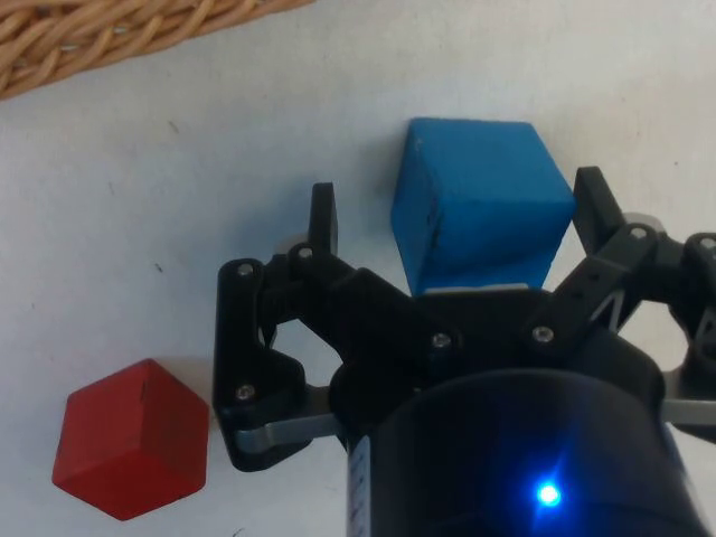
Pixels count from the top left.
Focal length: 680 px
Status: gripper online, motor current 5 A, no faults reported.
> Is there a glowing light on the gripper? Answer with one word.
Yes
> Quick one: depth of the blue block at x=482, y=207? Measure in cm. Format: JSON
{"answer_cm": 22.0}
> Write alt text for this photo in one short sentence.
A black robot gripper reaches around a blue block, with a red block and a woven wicker edge nearby.
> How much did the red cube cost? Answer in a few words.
Can't tell from the photo.
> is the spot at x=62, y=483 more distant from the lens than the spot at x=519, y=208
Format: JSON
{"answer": true}
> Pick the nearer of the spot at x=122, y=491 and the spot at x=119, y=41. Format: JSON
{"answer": "spot at x=119, y=41"}
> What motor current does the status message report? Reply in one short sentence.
The reported motor current is 5 A.
